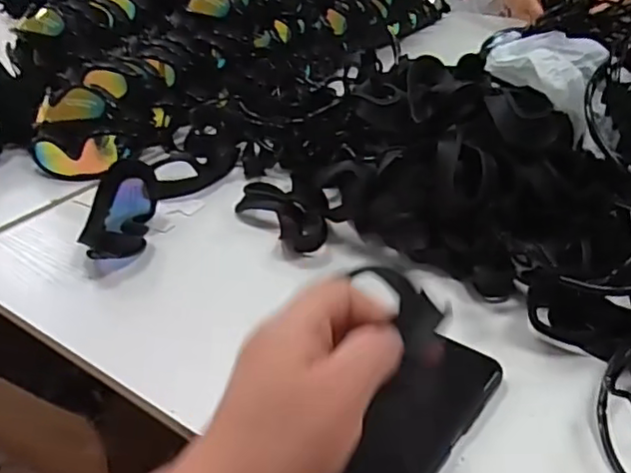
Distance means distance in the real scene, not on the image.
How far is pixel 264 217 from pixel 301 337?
0.410m

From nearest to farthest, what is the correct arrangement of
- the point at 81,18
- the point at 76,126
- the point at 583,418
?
the point at 583,418 < the point at 76,126 < the point at 81,18

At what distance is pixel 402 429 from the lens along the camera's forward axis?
425 millimetres

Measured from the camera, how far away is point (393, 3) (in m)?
1.164

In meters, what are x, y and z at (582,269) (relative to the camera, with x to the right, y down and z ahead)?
(0.233, 0.029, 0.525)

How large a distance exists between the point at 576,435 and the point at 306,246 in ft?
0.973

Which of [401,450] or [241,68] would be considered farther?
[241,68]

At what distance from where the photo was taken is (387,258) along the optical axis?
0.586 m

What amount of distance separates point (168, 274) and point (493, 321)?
0.997 ft

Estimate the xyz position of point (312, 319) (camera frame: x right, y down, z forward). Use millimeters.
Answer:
(-2, 37, 269)

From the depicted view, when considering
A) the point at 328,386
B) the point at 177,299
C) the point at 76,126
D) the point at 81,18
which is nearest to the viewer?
the point at 328,386

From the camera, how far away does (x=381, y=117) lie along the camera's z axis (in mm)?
633

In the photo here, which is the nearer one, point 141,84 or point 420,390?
point 420,390

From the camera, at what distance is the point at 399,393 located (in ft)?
1.445

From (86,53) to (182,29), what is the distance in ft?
0.467

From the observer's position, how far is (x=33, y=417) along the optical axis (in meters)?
1.290

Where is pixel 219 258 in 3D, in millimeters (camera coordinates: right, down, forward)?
(-96, 22, 599)

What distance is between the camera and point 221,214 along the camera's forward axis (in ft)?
2.190

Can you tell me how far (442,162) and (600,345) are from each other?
0.204 m

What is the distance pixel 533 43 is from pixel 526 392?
0.341 m

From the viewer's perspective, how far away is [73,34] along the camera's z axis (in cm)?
86.1

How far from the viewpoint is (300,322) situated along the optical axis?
0.265 meters

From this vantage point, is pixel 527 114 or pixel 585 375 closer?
pixel 585 375
